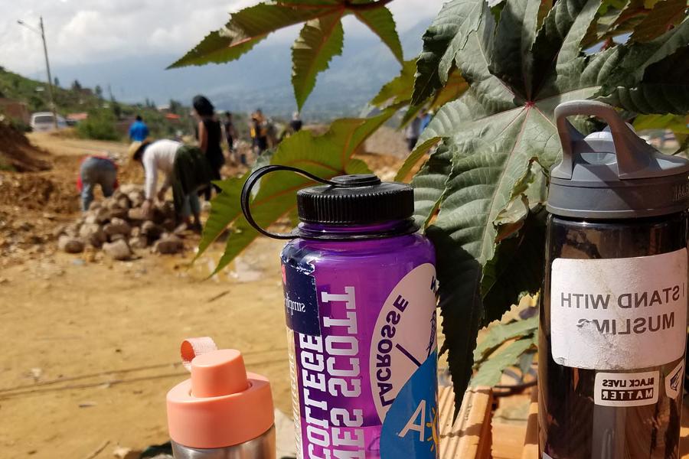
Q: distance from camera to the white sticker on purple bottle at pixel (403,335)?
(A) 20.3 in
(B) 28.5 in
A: A
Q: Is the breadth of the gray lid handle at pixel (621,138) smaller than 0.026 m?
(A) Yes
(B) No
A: B
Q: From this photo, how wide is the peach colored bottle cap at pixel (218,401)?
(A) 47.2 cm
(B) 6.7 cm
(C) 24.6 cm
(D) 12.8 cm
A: B
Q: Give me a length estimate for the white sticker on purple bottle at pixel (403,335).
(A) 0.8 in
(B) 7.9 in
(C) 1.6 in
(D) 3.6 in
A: D
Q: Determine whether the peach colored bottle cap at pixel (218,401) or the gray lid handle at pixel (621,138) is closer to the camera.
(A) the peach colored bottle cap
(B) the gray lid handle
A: B
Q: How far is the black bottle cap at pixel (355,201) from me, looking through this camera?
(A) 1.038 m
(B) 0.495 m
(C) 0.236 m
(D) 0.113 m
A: B
